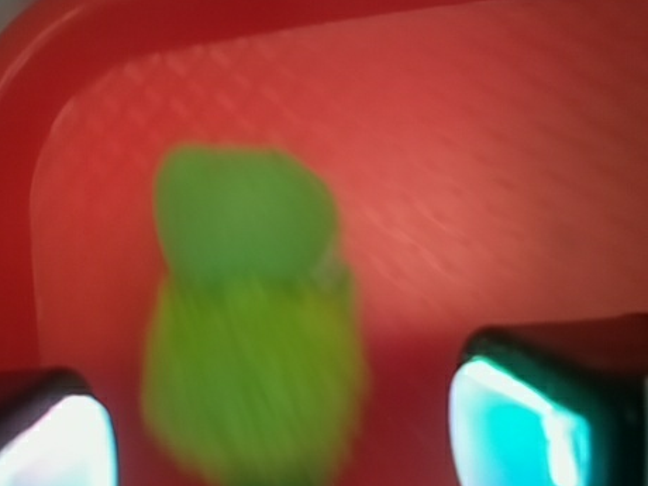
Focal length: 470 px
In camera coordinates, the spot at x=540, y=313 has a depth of 10.1 cm.
